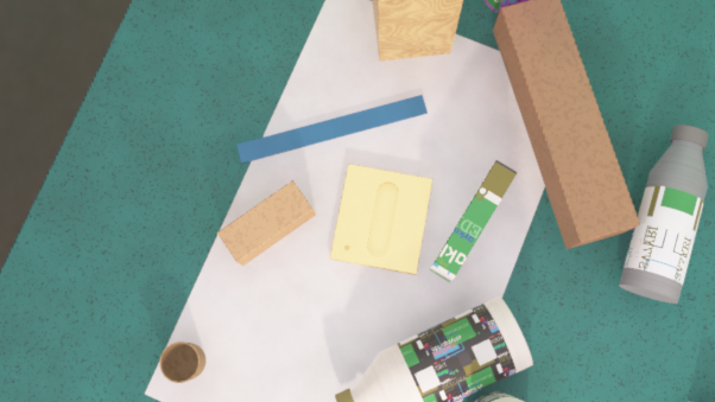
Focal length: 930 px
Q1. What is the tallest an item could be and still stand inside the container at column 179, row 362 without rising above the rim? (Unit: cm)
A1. 3.0

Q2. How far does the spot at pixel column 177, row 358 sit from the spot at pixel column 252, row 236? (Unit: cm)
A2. 12.6

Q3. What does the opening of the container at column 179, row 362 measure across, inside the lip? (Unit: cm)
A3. 3.1

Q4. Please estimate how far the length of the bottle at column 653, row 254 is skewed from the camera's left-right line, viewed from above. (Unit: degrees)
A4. 71

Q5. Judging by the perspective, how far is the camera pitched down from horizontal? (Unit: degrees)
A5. 82

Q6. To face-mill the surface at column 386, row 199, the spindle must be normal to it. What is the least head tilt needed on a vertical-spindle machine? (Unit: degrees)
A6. 0

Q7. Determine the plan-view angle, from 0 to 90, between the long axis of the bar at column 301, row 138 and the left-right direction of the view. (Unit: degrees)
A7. 15

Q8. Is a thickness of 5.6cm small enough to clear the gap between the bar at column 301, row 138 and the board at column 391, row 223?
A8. No.

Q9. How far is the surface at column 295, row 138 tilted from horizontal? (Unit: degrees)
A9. 0

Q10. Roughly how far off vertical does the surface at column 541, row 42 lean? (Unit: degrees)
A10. 90

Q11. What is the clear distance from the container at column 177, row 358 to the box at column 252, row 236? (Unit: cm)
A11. 7.7

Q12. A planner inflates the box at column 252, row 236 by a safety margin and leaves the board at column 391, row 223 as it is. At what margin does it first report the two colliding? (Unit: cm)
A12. 2.0

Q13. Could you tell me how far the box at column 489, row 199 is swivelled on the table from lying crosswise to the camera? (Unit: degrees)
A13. 58

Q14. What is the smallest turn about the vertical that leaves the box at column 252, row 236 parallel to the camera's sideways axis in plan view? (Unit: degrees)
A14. 35

